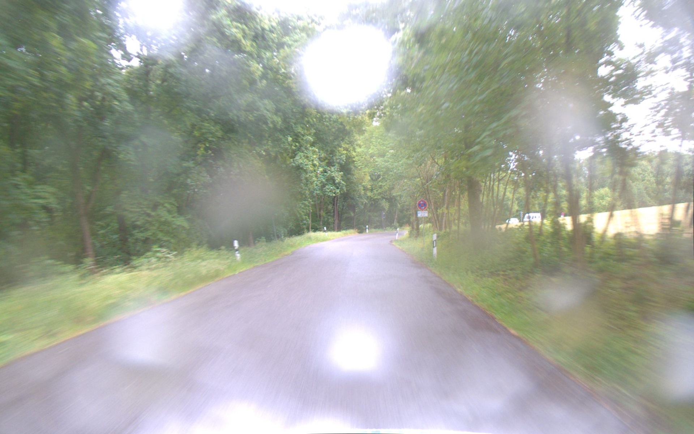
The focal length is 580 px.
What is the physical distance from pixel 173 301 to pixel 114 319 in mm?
2438

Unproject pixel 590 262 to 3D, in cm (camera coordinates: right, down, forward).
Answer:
(543, 107, 1336)

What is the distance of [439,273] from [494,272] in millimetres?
1898

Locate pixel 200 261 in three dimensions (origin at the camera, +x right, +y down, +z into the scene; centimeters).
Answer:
(-418, 126, 1607)

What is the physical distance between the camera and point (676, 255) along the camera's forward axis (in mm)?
11721

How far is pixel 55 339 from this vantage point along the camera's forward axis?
27.4ft

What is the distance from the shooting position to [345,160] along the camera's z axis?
235ft

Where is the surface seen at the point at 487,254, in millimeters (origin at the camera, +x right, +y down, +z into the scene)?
(4540, 1306, 19614)

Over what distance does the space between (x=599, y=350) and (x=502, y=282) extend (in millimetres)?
7016

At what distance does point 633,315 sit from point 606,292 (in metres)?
1.74

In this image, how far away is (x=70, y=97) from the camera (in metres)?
15.9

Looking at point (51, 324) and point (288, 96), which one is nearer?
point (51, 324)

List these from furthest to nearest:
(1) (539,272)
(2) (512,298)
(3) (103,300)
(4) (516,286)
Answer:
(1) (539,272) > (4) (516,286) > (2) (512,298) > (3) (103,300)

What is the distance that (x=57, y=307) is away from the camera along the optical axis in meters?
9.23

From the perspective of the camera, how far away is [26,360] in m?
6.90

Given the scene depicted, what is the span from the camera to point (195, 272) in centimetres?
1497

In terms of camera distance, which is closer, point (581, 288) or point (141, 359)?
point (141, 359)

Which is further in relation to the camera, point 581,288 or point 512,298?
point 512,298

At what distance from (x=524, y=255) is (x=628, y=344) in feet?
32.0

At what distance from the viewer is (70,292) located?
32.4ft

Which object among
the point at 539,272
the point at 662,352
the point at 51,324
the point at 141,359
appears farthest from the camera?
the point at 539,272

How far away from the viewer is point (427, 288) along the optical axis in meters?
13.0

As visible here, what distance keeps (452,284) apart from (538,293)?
2.28m
